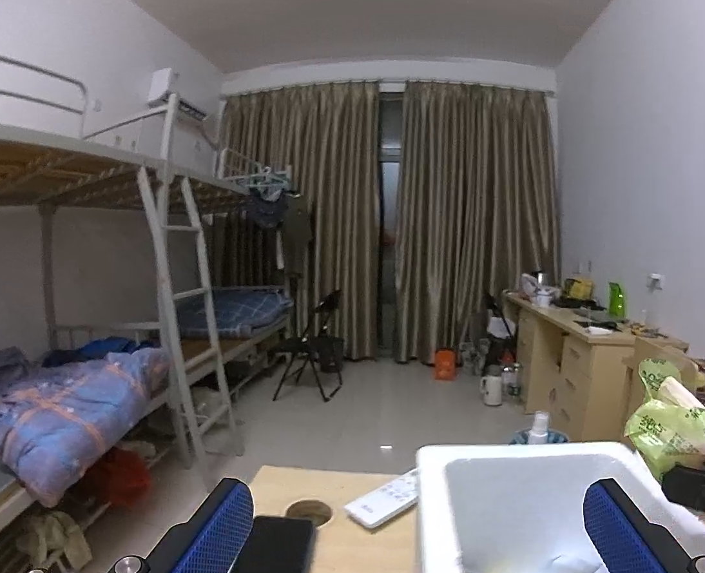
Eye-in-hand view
Query: Estimate the camera's range to the spot at (x=261, y=146). Give it in meters. Roughly is fine.
Result: 3.7
Query: Estimate the camera's range to the spot at (x=576, y=430). Give it in meters. Roughly is fine.
Result: 1.5
Query: Estimate the camera's range to the spot at (x=646, y=129). Give it in meters. Roughly is fine.
Result: 1.7
Query: Estimate the camera's range to the spot at (x=379, y=541). Give it in meters. Roughly is fine.
Result: 0.4
Query: Estimate the camera's range to the spot at (x=296, y=422). Give it in meters. Roughly is fine.
Result: 2.3
Query: Estimate the camera's range to the spot at (x=214, y=336). Give it in meters. Roughly is fine.
Result: 1.9
Query: is the camera less than 0.1 meters away from the spot at (x=450, y=557)
Result: Nope
Query: In the actual world, the spot at (x=450, y=557) is how far from the spot at (x=646, y=129)? Give it in meters. Roughly is fine.
Result: 2.5
